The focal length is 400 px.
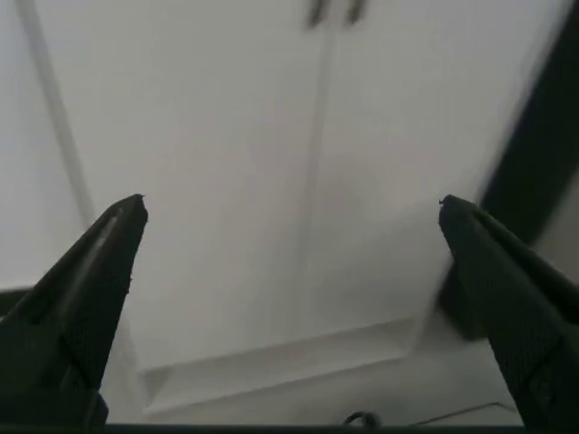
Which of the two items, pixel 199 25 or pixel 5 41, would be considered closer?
pixel 199 25

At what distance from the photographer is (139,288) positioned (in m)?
0.363

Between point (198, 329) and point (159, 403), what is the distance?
15.4 cm

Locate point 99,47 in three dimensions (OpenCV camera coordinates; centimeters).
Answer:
(-12.2, -10.9, 24.5)

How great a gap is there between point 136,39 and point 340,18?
0.466 feet

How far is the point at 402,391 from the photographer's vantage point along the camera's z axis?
55.7 cm

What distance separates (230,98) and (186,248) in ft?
0.462

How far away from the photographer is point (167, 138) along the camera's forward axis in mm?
287

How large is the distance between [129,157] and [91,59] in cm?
7.0

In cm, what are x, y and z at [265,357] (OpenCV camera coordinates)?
(-3.4, 20.2, 56.1)

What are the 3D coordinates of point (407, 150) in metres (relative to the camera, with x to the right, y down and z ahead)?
(0.108, -0.062, 0.373)

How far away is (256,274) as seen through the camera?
0.399m

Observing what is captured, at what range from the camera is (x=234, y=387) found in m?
0.525

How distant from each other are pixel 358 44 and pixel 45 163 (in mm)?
375

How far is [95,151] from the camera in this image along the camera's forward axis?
274mm

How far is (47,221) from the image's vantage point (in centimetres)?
48.9

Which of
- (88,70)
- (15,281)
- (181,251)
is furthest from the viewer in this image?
(15,281)

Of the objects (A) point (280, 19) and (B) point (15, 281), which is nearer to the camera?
(A) point (280, 19)

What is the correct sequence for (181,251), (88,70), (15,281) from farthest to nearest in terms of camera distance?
1. (15,281)
2. (181,251)
3. (88,70)

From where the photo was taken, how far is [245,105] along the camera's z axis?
0.295m

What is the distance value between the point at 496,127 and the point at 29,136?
1.608ft

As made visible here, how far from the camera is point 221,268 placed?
1.238ft

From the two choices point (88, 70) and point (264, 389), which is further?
point (264, 389)
